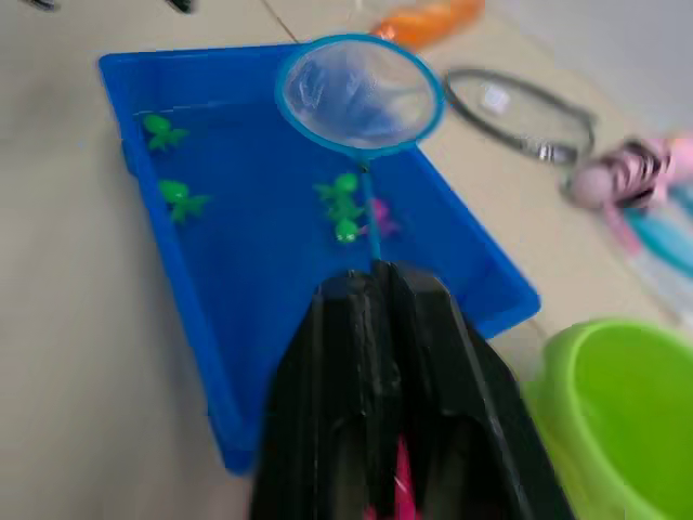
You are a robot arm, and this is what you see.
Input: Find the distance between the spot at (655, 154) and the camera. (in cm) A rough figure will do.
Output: Roughly 46cm.
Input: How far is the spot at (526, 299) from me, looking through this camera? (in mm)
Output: Roughly 255mm.
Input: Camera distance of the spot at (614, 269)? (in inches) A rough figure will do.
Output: Roughly 16in.
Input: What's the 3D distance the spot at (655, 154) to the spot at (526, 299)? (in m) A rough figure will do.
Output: Roughly 0.34m.
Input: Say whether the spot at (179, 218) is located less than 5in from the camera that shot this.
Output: No.
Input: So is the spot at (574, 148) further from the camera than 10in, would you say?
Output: Yes.
